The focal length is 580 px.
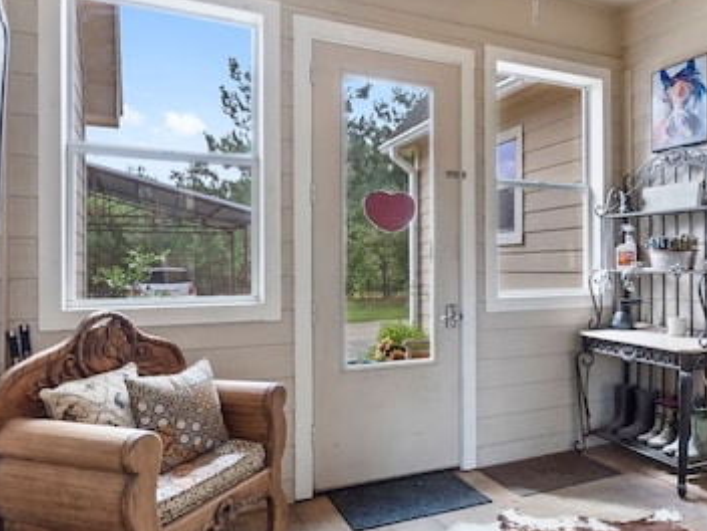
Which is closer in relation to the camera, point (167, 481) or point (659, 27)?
point (167, 481)

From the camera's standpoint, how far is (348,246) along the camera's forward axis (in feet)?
10.2

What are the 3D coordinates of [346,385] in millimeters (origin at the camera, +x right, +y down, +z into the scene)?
(-21, 630, 3080)

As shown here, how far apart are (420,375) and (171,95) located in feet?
6.21

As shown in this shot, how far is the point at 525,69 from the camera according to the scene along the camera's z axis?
138 inches

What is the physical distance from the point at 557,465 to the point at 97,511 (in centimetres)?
249

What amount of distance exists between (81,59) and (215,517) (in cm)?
206

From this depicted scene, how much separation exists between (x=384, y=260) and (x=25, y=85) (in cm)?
177

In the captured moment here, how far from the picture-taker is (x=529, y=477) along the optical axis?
3.13 meters

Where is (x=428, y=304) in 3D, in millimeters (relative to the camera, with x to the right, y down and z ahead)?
(437, 223, 3245)

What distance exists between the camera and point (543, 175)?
361cm

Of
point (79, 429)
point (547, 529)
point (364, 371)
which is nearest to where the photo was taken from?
point (79, 429)

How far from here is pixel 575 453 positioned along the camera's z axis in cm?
347

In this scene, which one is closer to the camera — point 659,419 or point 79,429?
point 79,429

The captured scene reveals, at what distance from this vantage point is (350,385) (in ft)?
10.1

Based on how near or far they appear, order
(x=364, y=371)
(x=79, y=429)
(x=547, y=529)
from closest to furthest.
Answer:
(x=79, y=429) < (x=547, y=529) < (x=364, y=371)

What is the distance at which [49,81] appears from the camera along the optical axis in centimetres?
263

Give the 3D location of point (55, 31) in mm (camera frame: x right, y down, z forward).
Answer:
(-1225, -977, 2642)

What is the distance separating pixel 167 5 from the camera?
286 centimetres

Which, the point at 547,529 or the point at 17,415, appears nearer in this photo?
the point at 17,415

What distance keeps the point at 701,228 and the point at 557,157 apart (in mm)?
984

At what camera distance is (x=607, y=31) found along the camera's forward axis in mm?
3680

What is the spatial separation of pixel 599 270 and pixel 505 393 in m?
1.01
